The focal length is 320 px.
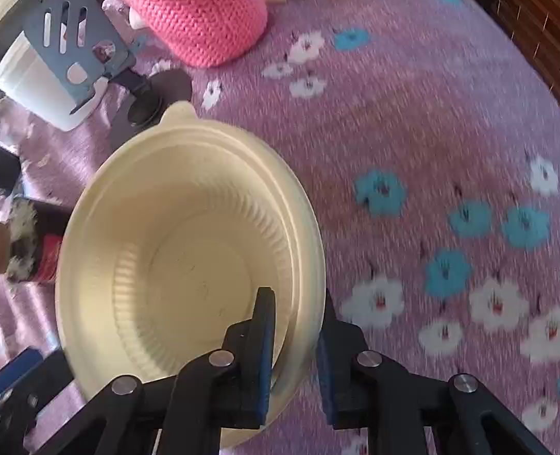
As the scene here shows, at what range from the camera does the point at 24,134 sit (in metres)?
0.316

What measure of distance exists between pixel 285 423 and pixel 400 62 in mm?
196

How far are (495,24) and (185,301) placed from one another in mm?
260

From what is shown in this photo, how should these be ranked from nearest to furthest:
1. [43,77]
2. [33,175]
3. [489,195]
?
[489,195] < [43,77] < [33,175]

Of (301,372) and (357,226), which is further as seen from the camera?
(357,226)

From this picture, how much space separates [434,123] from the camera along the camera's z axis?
0.135m

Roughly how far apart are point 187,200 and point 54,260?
0.342 ft

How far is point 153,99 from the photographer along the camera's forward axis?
0.219 m

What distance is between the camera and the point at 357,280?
0.137m

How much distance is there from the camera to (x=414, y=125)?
0.139 meters

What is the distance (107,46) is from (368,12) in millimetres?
174

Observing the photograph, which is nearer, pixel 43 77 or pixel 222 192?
pixel 222 192

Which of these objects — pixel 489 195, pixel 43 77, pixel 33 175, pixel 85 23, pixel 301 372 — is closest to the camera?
pixel 301 372

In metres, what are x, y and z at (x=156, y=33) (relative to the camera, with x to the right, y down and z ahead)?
(-0.083, -0.128, 0.171)

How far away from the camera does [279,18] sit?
19.4cm

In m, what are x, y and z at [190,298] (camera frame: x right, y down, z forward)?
(-0.047, 0.037, 0.158)

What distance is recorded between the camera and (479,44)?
13.4cm

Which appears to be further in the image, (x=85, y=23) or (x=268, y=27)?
(x=268, y=27)

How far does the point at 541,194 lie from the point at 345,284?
0.101m

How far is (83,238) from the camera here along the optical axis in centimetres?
14.8

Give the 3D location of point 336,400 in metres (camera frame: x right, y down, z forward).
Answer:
(0.014, 0.043, 0.069)

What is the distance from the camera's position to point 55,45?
0.143 meters

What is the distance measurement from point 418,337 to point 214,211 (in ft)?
0.373
